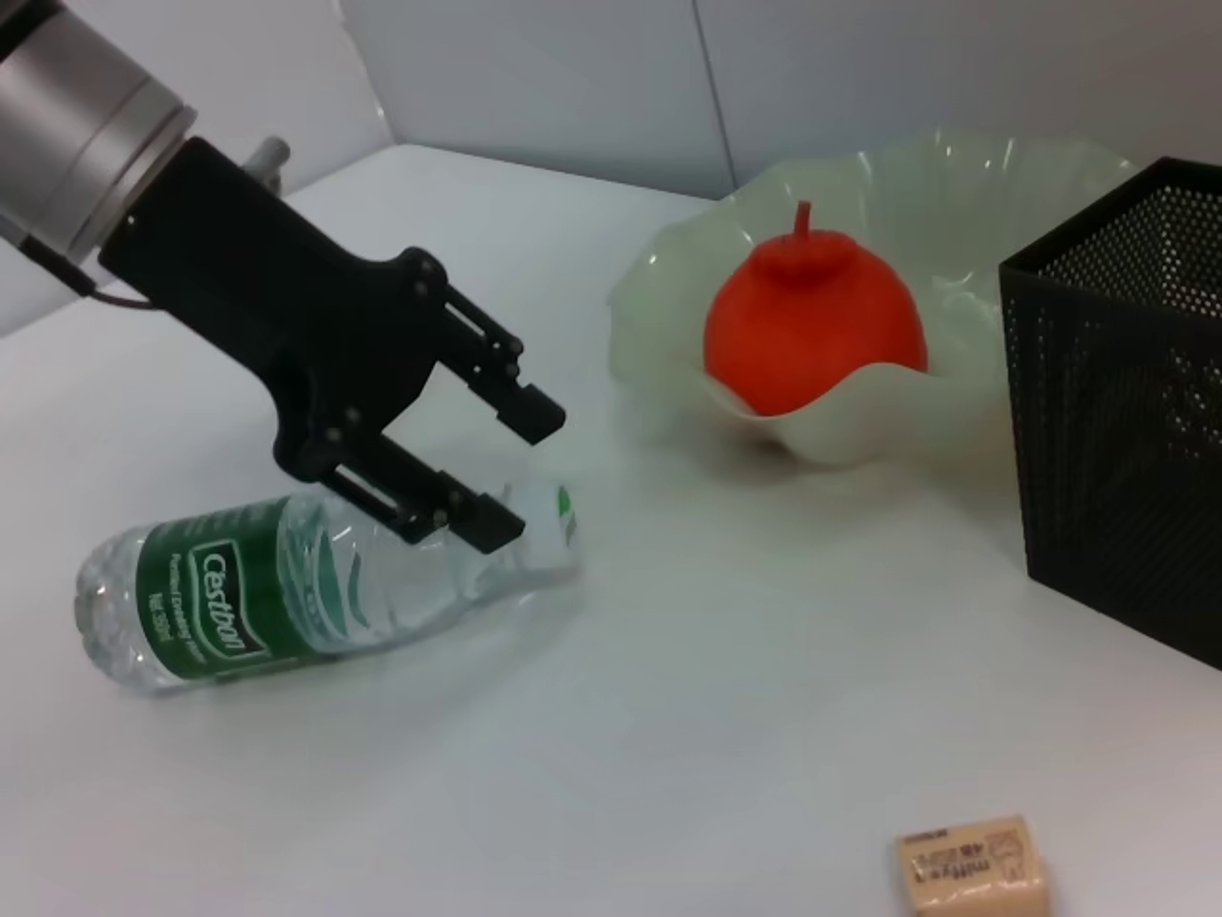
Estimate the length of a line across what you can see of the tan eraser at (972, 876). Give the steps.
Real size ≈ 3.2 cm
Edges: (904, 888), (1043, 864)
Size in pixels = √((1043 − 904)² + (888 − 864)²) = 141 px
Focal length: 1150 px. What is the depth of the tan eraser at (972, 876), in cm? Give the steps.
Distance from the camera = focal length × real size / size in pixels = 1150 × 3.2 / 141 = 26.1 cm
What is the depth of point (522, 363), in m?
0.585
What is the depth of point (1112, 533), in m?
0.323
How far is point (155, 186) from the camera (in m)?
0.306
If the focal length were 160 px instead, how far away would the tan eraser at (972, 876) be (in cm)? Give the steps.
Distance from the camera = focal length × real size / size in pixels = 160 × 3.2 / 141 = 3.6 cm
